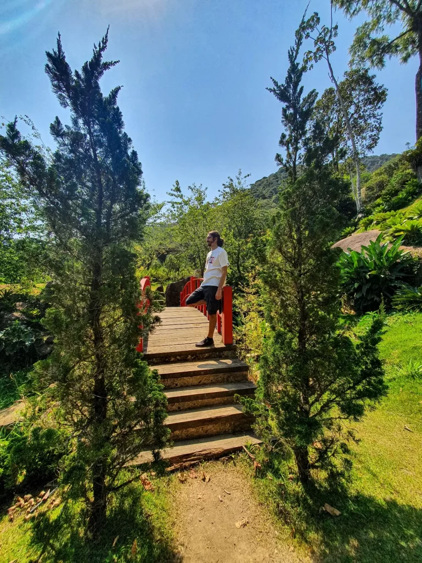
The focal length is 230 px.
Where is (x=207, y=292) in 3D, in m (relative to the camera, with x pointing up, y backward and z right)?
(-0.18, -3.69, -0.05)

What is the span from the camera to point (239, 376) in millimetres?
3342

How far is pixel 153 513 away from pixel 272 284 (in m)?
2.13

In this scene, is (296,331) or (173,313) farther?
(173,313)

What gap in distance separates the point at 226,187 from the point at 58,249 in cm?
1224

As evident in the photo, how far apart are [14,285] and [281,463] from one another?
843 cm

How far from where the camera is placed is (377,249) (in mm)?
5383

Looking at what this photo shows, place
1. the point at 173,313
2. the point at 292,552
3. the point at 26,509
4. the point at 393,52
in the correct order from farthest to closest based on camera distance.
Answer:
1. the point at 393,52
2. the point at 173,313
3. the point at 26,509
4. the point at 292,552

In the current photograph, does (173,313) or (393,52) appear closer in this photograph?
(173,313)

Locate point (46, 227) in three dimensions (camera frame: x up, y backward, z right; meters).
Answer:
(0.39, -1.66, -1.20)

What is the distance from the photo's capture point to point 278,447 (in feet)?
7.23

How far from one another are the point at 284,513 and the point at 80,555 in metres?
1.51

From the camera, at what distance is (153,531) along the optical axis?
1.73m

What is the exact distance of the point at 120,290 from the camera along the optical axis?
1.74 meters

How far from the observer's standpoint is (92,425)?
1631 mm

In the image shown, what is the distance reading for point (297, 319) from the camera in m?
1.96

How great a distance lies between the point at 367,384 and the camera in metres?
1.75

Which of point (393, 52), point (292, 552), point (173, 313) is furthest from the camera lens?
point (393, 52)

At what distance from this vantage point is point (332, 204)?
1947 millimetres

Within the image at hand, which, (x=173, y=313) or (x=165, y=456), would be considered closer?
(x=165, y=456)

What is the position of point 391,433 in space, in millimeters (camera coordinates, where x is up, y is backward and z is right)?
(-1633, -2451, 1940)

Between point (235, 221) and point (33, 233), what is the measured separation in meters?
9.16

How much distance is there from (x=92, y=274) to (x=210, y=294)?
2132mm
